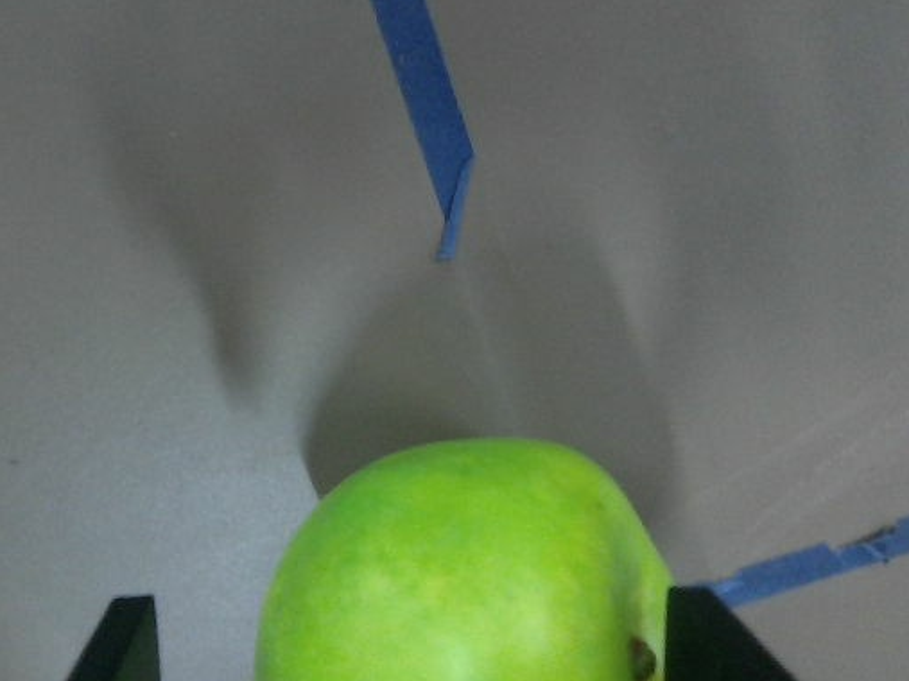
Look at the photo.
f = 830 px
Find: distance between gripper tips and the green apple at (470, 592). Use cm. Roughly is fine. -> I estimate 3 centimetres.
